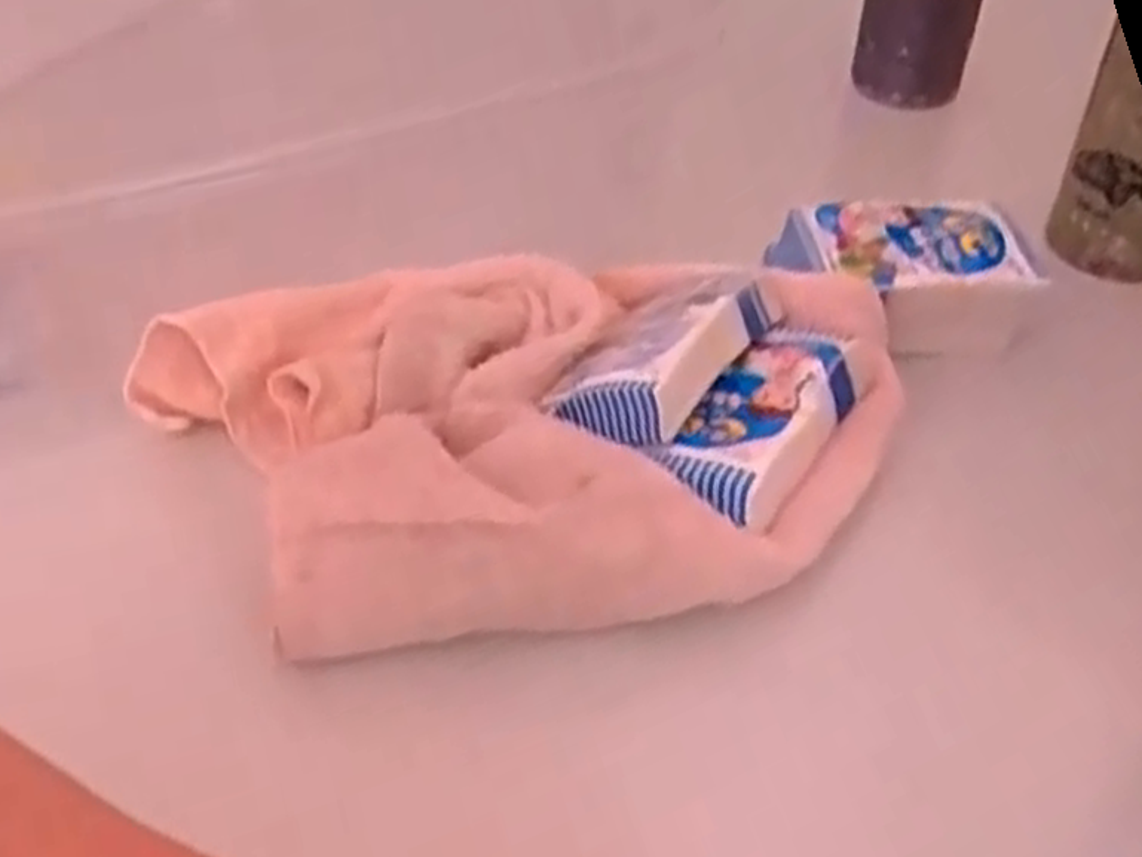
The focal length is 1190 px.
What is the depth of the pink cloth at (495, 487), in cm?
46.9
